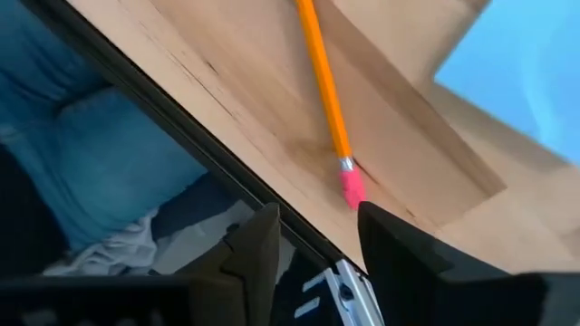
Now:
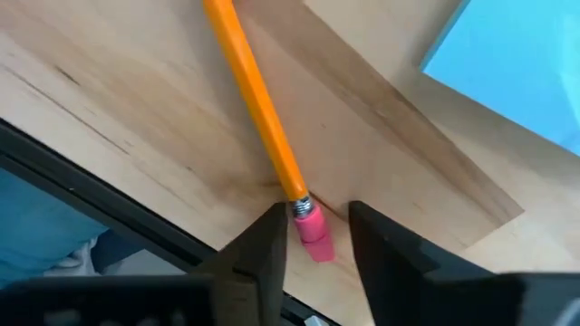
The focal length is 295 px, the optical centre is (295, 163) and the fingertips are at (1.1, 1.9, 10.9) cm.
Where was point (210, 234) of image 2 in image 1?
[280, 184]
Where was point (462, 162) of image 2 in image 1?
[463, 148]
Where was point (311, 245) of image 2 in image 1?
[348, 193]
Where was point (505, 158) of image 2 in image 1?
[495, 147]
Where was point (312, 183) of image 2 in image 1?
[355, 150]
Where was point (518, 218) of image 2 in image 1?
[502, 193]
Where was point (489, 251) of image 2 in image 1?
[480, 216]
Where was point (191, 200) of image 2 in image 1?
[271, 158]
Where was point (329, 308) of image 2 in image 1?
[357, 255]
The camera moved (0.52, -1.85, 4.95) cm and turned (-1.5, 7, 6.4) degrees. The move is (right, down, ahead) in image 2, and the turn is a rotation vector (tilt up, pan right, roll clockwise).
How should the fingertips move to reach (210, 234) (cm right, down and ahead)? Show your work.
Same point in image 1: (280, 184)
Lens distortion: small
With the camera's turn undone = (280, 184) rotated by (1.5, -7, -6.4) degrees = (246, 180)
Parallax in y = 180 - 234 = -54 px
Pixels from centre = 180 - 163 = 17 px
Depth = (focal length * move down - pixels from centre * move ahead) / parallax = (295 * (-1.85) - 17 * 4.95) / (-54) = (-545.75 - 84.15) / (-54) = -629.9 / (-54) = 11.7 cm
Right of the camera = (x - centre x) * depth / focal length = (210 - 295) * 11.7 / 295 = -3.4 cm
Down from the camera = (y - centre y) * depth / focal length = (234 - 163) * 11.7 / 295 = 2.8 cm
From the fingertips = (right, down, depth) - fingertips = (-3.4, 2.8, 11.7) - (1.1, 1.9, 10.9) = (-4.5, 0.9, 0.8) cm
Would closing now pinch that exact spot? maybe
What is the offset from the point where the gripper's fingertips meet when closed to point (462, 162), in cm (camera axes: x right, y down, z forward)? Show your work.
Same point in image 1: (463, 148)
Lens distortion: small
With the camera's turn undone = (463, 148) rotated by (1.5, -7, -6.4) degrees = (416, 126)
Parallax in x = 416 - 462 = -46 px
Pixels from centre = 416 - 295 = 121 px
Depth = (focal length * move right - pixels from centre * move ahead) / parallax = (295 * 0.52 - 121 * 4.95) / (-46) = (153.4 - 598.95) / (-46) = -445.55 / (-46) = 9.7 cm
Right of the camera = (x - centre x) * depth / focal length = (462 - 295) * 9.7 / 295 = 5.5 cm
Down from the camera = (y - centre y) * depth / focal length = (162 - 163) * 9.7 / 295 = 0.0 cm
From the fingertips = (right, down, depth) - fingertips = (5.5, 0.0, 9.7) - (1.1, 1.9, 10.9) = (4.4, -1.9, -1.2) cm
Would closing now pinch that exact spot? no
